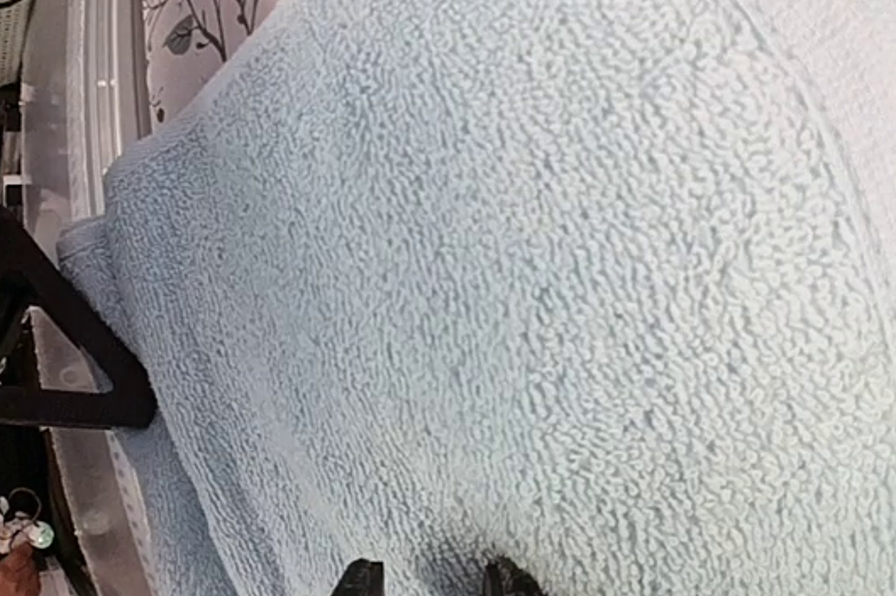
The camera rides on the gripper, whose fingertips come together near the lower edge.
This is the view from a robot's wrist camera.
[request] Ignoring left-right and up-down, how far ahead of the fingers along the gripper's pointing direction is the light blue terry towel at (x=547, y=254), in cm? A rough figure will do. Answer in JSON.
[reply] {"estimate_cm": 2}
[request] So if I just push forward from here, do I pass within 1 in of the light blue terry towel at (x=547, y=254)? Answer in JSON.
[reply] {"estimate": false}
